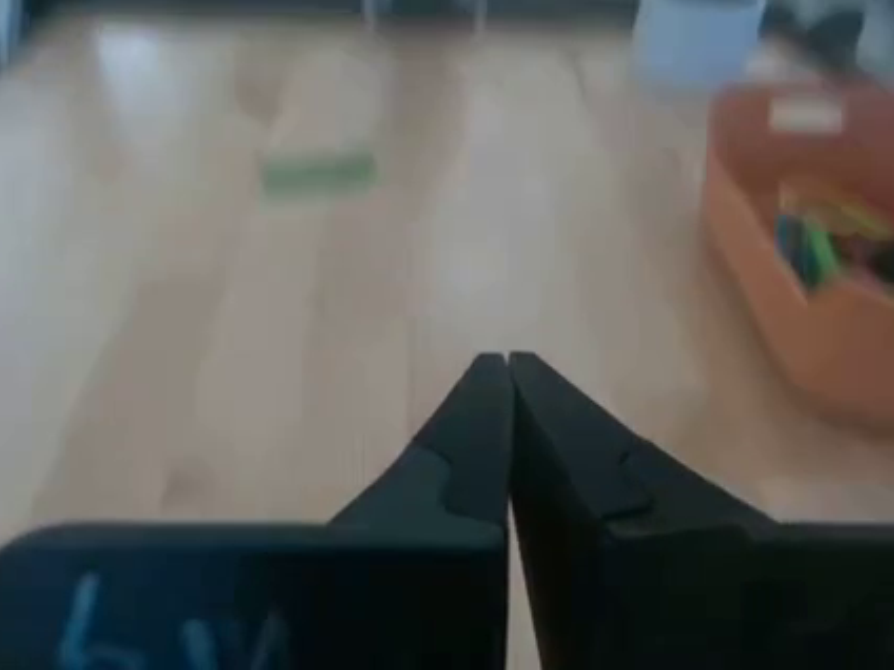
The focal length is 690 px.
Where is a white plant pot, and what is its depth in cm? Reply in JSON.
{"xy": [696, 28], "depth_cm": 54.0}
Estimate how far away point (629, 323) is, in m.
0.349
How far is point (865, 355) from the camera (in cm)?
26.8
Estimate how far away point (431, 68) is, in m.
0.595
